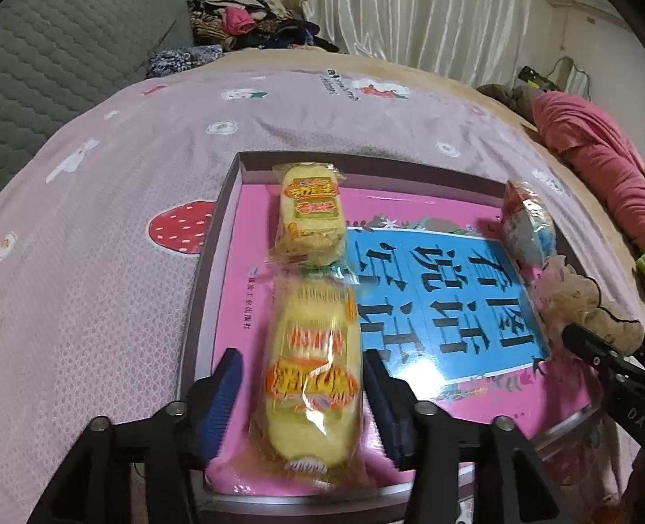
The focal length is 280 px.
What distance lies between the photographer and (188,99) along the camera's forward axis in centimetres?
34.9

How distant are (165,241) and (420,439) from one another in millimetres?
184

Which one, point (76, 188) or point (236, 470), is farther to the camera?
point (76, 188)

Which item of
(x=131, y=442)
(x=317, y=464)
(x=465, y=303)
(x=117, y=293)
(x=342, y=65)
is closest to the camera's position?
(x=131, y=442)

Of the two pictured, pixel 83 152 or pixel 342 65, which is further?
pixel 342 65

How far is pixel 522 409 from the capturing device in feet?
0.388

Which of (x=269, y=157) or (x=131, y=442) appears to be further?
(x=269, y=157)

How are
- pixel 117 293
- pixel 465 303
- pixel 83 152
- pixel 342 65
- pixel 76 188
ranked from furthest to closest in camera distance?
pixel 342 65, pixel 83 152, pixel 76 188, pixel 465 303, pixel 117 293

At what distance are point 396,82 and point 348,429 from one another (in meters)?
0.756

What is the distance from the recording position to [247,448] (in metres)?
0.095

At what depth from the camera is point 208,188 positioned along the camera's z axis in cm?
20.8

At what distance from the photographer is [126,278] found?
5.68 inches

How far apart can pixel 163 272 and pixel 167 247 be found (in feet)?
0.073

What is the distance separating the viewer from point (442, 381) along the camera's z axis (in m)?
0.129

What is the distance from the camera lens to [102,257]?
15.0 cm

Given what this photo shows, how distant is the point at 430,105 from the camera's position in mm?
470

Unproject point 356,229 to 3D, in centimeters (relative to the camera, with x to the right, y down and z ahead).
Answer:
(2.4, -2.3, 19.6)

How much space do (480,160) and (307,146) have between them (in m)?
0.230

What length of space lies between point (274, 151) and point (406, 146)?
0.162 metres

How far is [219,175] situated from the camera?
21.9 cm

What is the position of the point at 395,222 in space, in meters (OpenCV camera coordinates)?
(0.056, -0.031, 0.206)

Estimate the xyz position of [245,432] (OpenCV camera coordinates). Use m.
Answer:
(-0.033, 0.075, 0.102)

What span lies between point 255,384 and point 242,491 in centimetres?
5.3
